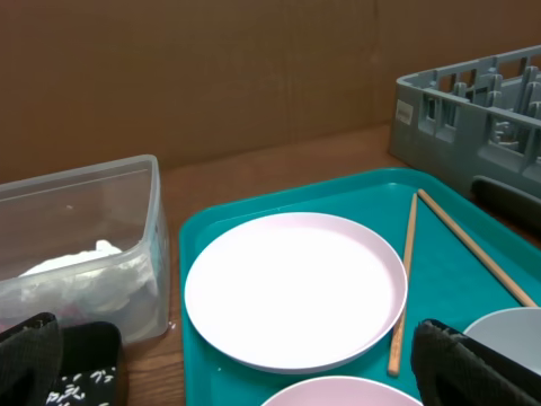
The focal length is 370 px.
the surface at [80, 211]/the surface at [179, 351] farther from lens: The surface at [80, 211].
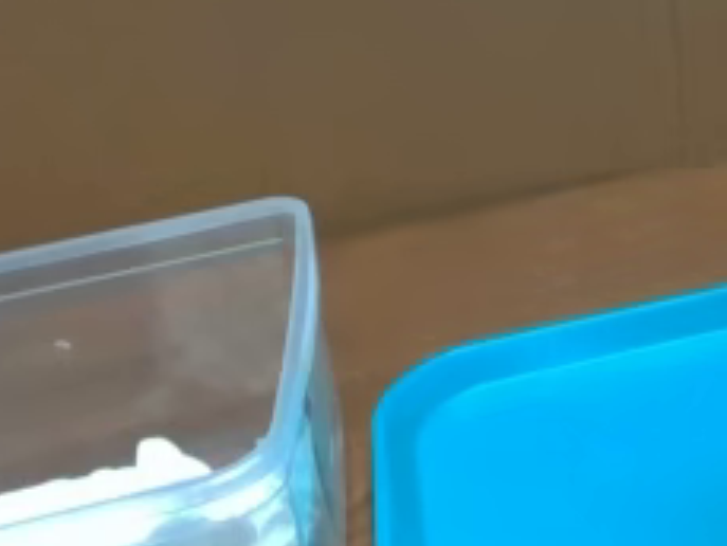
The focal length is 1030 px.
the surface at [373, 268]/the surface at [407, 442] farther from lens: The surface at [373, 268].
